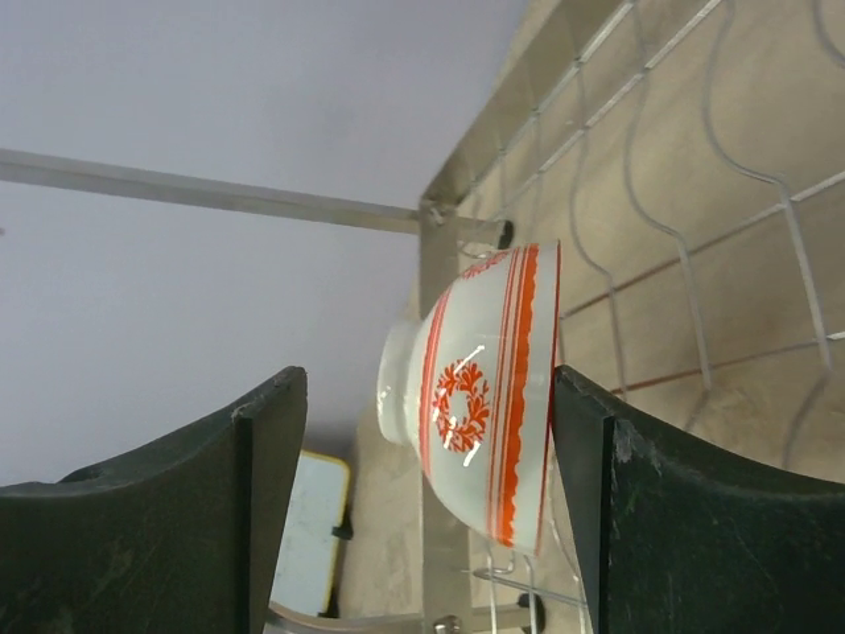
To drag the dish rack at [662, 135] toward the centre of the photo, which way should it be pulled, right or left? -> Left.
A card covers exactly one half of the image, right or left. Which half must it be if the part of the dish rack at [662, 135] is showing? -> Left.
